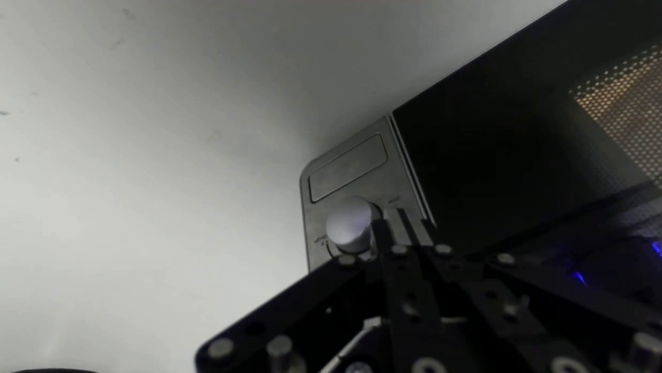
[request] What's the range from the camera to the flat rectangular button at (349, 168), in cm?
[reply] 24.0cm
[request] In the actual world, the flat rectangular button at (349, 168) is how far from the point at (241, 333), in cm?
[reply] 16.1cm
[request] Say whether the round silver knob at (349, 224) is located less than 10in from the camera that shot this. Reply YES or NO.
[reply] YES
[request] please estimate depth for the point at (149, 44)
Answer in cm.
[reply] 20.1cm
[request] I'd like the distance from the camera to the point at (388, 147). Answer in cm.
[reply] 22.7cm
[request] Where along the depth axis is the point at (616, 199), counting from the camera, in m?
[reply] 0.149m
